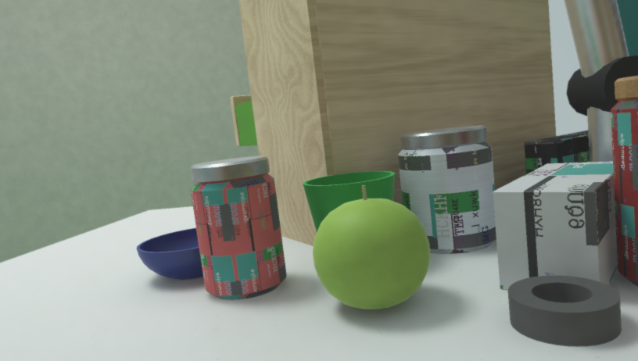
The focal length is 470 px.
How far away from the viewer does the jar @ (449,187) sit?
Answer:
approx. 42.0 cm
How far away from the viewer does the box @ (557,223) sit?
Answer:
approx. 30.4 cm
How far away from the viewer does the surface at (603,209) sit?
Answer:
approx. 31.0 cm
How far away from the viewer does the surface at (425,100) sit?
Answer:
approx. 53.0 cm
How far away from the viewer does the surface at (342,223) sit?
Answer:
approx. 30.9 cm
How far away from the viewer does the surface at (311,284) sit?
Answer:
approx. 39.7 cm
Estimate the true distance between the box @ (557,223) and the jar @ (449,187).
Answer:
approx. 12.4 cm
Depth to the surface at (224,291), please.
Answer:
approx. 37.5 cm
